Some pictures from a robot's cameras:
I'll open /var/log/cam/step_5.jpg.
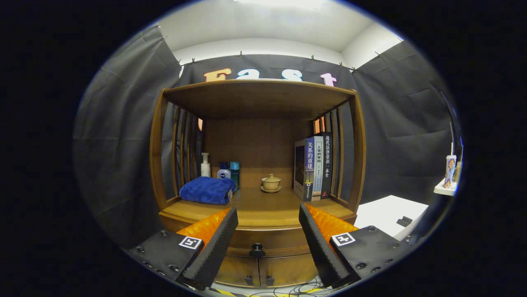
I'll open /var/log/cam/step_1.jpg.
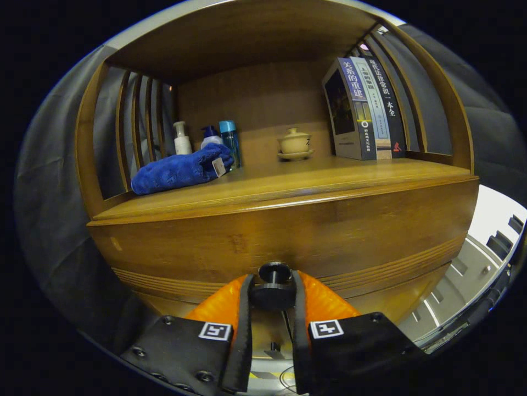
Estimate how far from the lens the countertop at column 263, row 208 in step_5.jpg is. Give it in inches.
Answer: 14.9
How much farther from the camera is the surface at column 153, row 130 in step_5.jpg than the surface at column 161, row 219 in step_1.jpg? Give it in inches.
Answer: 4.0
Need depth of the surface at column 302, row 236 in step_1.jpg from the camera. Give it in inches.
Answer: 5.6
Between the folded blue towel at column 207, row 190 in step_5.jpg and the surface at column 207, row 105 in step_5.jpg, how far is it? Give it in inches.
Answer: 13.1
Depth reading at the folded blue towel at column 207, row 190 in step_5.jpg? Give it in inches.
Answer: 15.2
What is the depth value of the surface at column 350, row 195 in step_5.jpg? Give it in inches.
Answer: 12.4
